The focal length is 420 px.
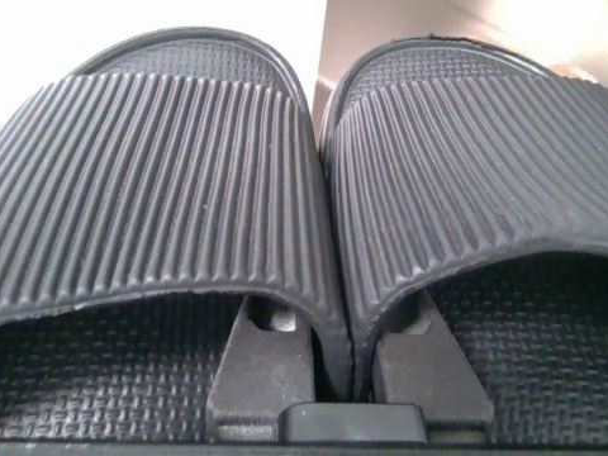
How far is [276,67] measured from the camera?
0.504 feet

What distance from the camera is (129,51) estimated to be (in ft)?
0.484

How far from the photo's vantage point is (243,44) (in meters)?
0.158

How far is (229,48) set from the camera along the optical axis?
159mm

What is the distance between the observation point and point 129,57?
0.483ft

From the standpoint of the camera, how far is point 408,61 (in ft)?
0.539
